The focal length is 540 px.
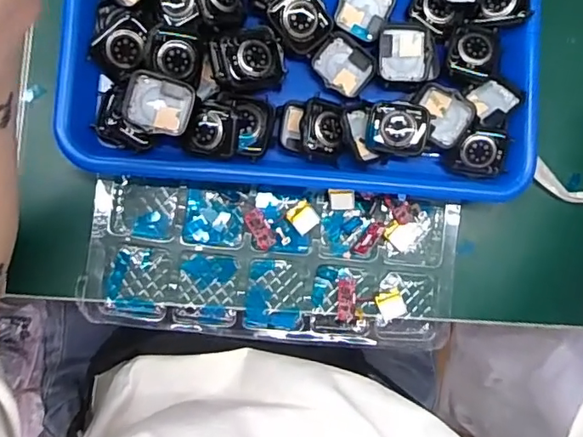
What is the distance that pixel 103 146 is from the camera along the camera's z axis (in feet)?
1.182

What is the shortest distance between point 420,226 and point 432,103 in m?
0.091

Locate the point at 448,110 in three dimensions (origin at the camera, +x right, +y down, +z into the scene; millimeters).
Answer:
(111, -76, 379)

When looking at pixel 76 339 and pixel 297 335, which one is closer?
pixel 297 335

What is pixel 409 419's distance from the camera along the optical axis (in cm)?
33.1

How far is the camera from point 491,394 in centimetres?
84.5

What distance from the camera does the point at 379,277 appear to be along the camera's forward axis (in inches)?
15.58

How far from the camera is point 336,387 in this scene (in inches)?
13.76

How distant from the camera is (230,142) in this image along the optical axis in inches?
13.75

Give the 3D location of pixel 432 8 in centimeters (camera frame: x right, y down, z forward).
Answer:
(10.2, -15.1, 38.7)

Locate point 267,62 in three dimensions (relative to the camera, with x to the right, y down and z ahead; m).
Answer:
(-0.016, -0.104, 0.358)

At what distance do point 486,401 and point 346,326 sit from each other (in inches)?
22.28

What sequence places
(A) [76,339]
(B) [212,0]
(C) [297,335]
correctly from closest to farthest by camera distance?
(B) [212,0] < (C) [297,335] < (A) [76,339]

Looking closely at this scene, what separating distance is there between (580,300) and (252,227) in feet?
0.879

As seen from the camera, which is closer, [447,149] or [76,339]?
[447,149]

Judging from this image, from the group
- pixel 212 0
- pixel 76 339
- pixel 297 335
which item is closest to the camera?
pixel 212 0

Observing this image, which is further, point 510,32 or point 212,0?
point 510,32

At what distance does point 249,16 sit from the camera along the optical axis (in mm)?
373

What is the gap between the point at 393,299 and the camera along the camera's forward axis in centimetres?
39.8

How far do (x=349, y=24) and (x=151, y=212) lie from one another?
197 mm

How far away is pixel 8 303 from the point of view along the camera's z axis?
2.738ft

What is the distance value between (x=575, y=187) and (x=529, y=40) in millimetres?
124

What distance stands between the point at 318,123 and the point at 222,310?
0.150 m
